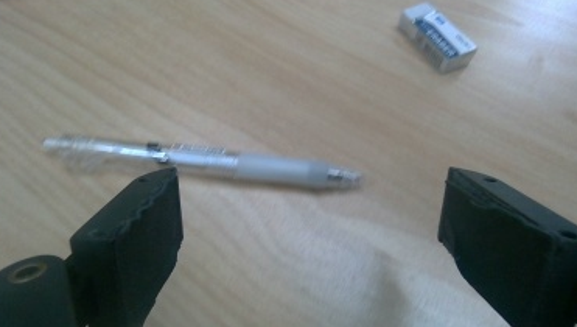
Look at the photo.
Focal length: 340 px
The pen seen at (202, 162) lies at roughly 0.15 m from the camera.
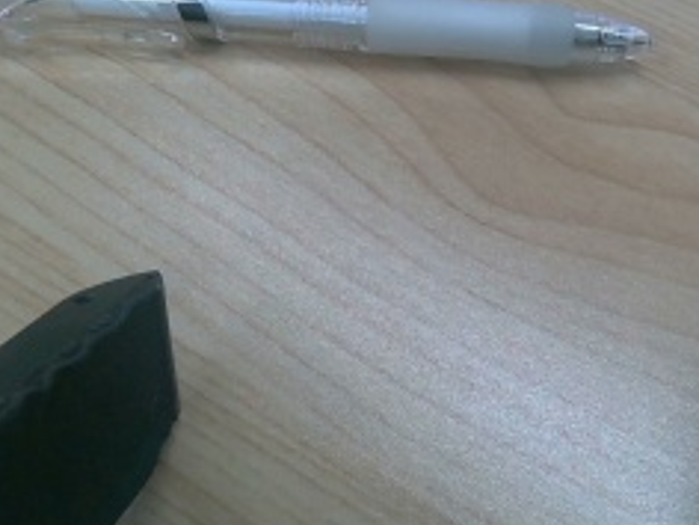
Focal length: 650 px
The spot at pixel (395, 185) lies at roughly 0.11 m from the camera.
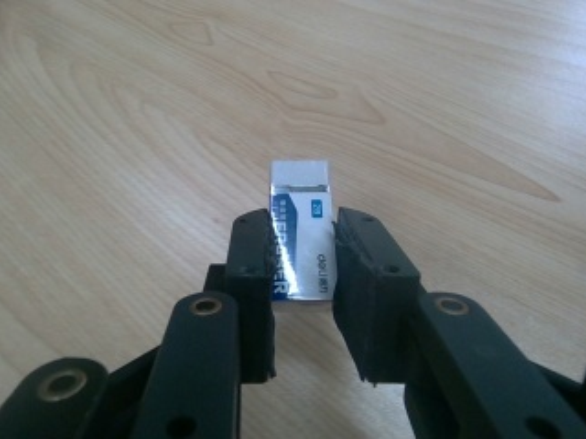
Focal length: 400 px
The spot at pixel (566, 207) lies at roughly 0.15 m from the camera.
